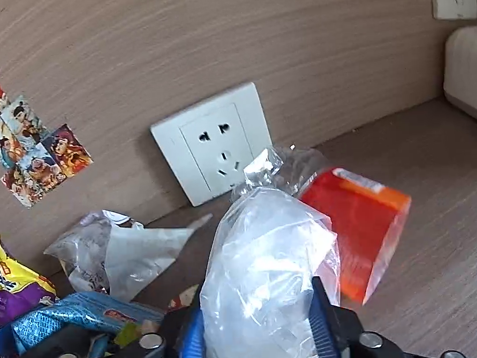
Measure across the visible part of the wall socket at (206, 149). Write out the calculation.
True size ≈ 8.5 cm
Edges: (170, 167), (266, 121)
Apparent size = √((266 - 170)² + (167 - 121)²) = 106 px
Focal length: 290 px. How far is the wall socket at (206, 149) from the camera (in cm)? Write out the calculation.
Distance = focal length × true size / apparent size = 290 × 8.5 / 106 = 23.3 cm
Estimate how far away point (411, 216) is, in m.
0.186
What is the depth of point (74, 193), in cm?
20.5
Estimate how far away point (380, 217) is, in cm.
13.8
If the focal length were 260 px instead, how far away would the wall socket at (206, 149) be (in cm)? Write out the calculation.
Distance = focal length × true size / apparent size = 260 × 8.5 / 106 = 20.8 cm
